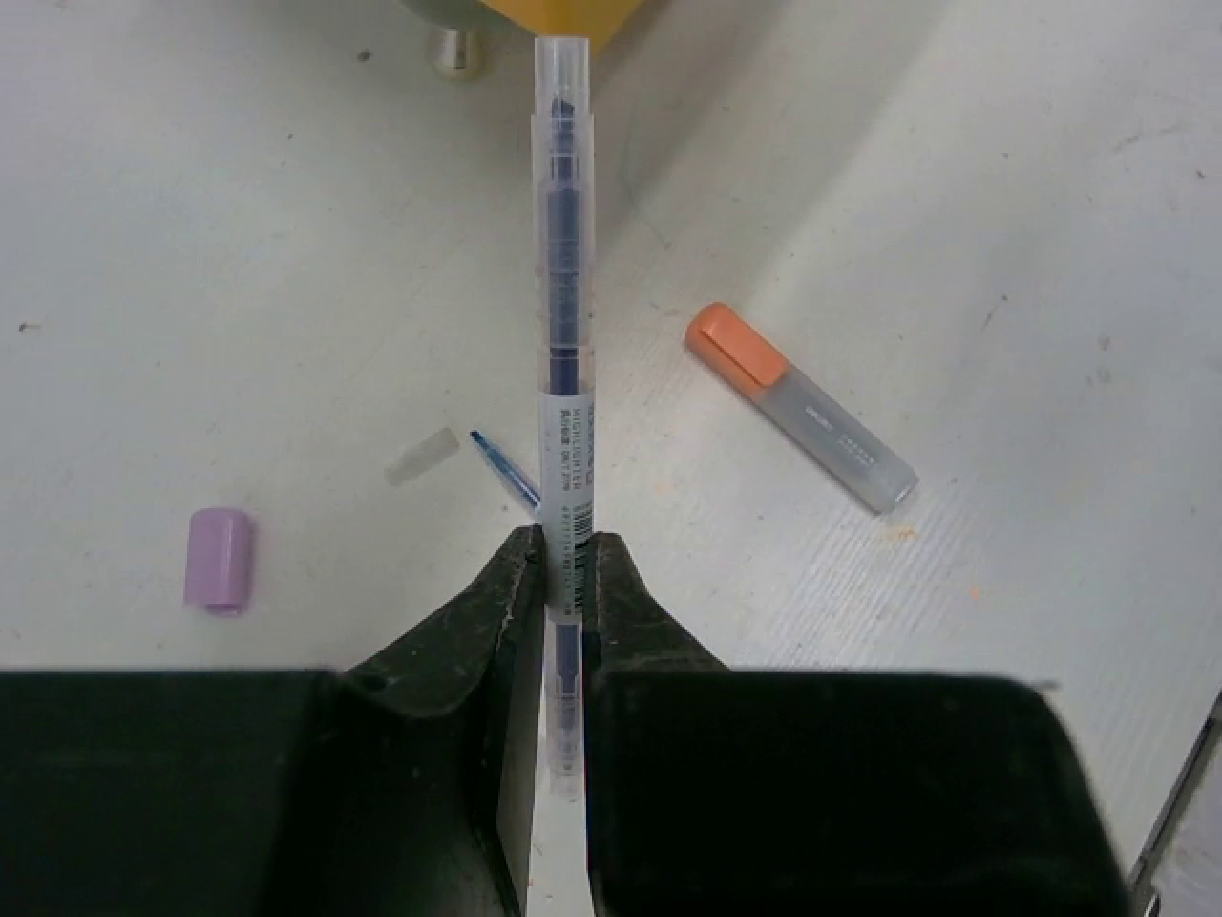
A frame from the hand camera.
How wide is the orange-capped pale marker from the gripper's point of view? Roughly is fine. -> 2 centimeters
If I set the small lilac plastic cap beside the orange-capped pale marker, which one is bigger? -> The orange-capped pale marker
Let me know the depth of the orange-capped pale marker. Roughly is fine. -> 32 centimeters
